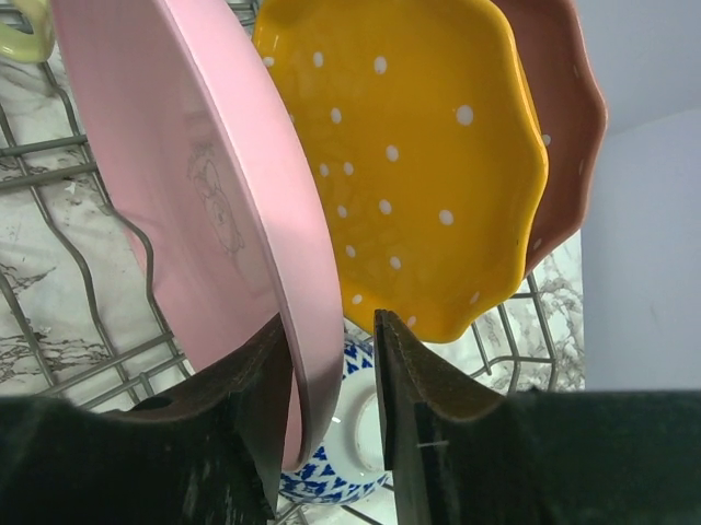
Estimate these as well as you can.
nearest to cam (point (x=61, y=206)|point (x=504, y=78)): Point (x=504, y=78).
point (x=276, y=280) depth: 85 millimeters.
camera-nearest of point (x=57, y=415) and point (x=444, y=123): Point (x=57, y=415).
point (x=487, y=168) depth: 175 millimeters.
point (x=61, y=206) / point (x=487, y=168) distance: 216 millimeters.
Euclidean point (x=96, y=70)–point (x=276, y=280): 157 millimeters.
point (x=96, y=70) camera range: 179 millimeters.
